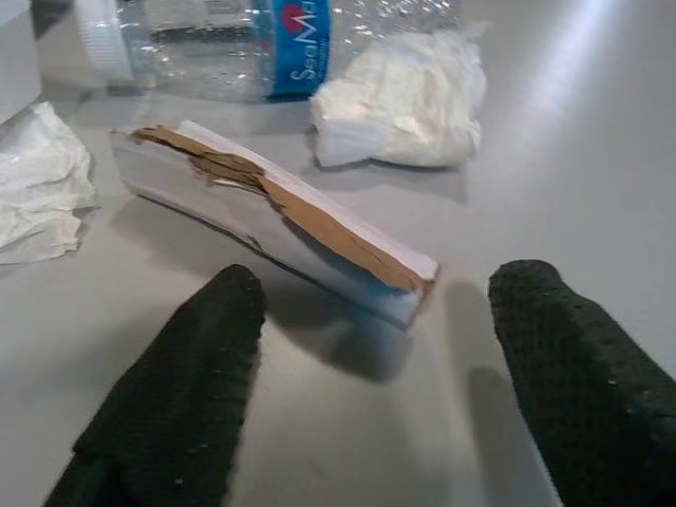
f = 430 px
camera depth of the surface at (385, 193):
6.0 in.
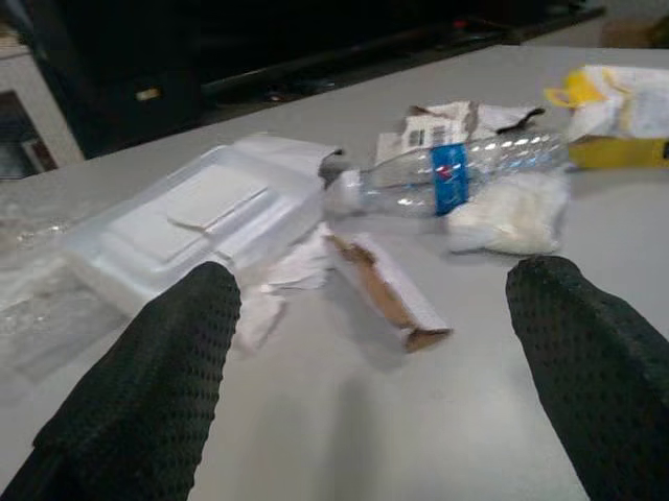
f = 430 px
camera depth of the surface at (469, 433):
6.7 in.
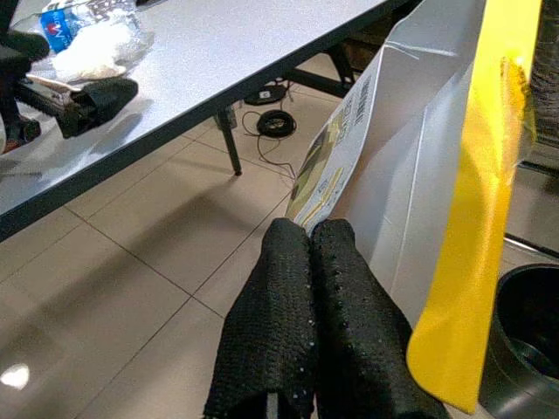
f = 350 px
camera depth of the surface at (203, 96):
11.0 in.
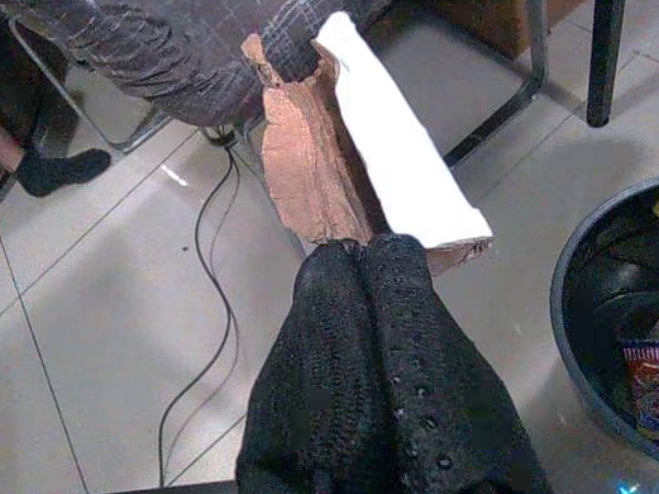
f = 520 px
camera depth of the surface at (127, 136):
41.6 in.
